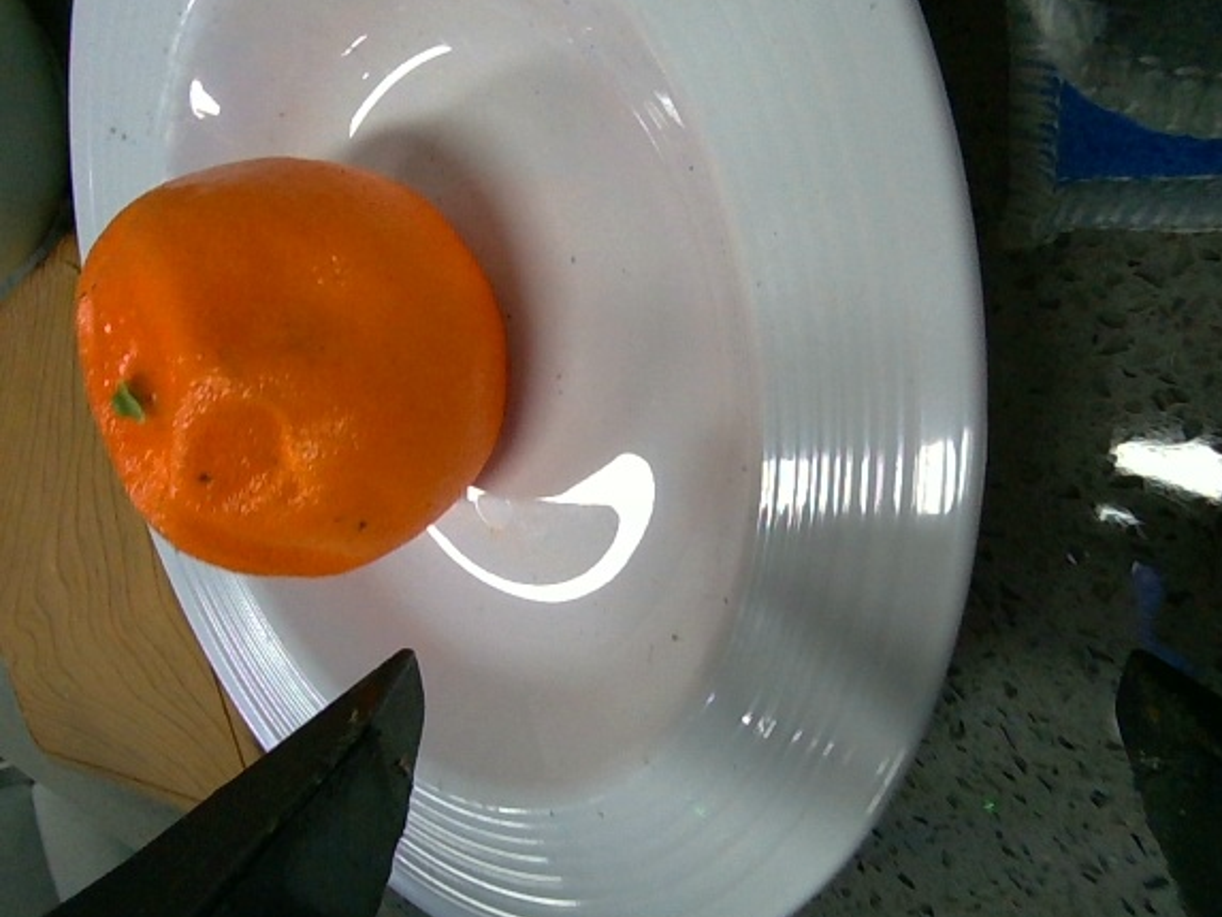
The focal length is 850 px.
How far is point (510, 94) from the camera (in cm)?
14.7
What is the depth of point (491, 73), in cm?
14.8
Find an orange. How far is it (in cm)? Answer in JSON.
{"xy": [291, 367], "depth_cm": 12.7}
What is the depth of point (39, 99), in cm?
25.2
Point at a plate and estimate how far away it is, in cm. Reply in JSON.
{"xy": [854, 578], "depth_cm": 10.3}
